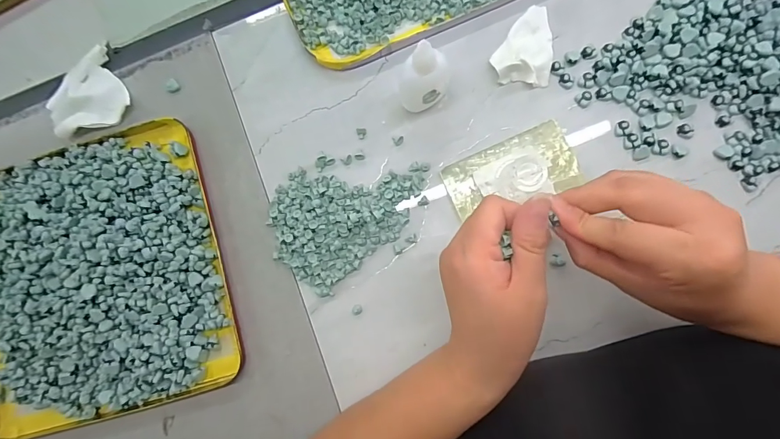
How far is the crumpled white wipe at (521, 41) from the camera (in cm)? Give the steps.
Edge pixels: (535, 5), (535, 87)
Physical size ≈ 6.8 cm
Size in pixels = 87 - 5 = 82 px
Focal length ≈ 400 px
Distance from the camera = focal length * physical size / size in pixels = 400 * 6.8 / 82 = 33.2 cm
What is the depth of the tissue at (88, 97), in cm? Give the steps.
Edge pixels: (53, 131), (129, 94)
Physical size ≈ 7.8 cm
Size in pixels = sqrt((129 - 53)^2 + (131 - 94)^2) = 85 px
Distance from the camera = focal length * physical size / size in pixels = 400 * 7.8 / 85 = 36.7 cm
